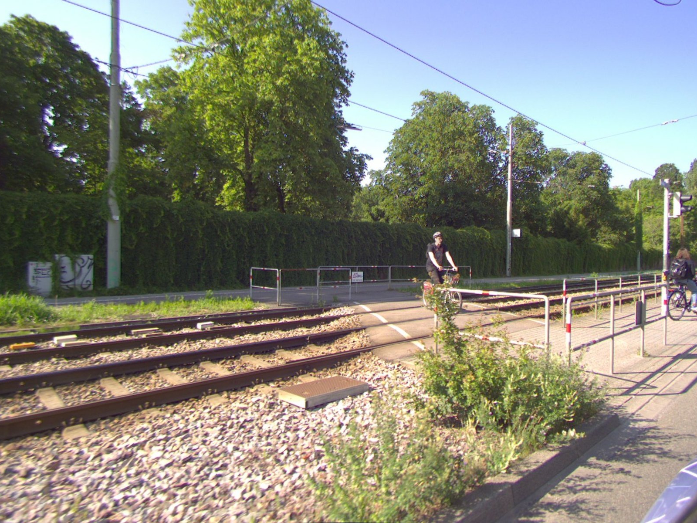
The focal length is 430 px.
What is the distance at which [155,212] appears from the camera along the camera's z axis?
575 inches

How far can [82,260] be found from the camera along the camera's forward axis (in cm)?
1302

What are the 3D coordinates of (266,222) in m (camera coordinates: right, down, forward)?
(-3.32, -1.53, 17.56)

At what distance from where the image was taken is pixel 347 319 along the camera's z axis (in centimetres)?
985

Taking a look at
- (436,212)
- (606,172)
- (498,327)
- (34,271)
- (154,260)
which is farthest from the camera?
(606,172)

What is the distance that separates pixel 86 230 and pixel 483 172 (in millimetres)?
27426

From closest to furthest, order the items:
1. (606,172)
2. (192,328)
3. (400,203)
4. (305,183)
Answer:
(192,328) < (305,183) < (400,203) < (606,172)

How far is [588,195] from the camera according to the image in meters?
48.2

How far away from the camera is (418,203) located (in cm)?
4070

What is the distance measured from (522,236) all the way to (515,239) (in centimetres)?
71

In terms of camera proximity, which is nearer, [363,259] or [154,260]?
[154,260]

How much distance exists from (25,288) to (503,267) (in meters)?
28.2

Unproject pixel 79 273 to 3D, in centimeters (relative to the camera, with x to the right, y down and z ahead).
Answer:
(-805, 36, 1294)

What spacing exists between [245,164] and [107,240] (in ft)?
33.8

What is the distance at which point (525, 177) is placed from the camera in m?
31.6

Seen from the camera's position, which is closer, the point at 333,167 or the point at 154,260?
the point at 154,260

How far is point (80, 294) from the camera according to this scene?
12744 mm

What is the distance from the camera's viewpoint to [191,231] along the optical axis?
50.4ft

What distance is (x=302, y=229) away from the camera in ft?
61.2

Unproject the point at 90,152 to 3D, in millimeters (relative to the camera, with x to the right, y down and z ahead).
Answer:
(-11821, -4810, 19781)

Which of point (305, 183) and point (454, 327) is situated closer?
point (454, 327)

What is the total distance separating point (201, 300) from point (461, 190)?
26.0m

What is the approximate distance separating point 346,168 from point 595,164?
3769cm
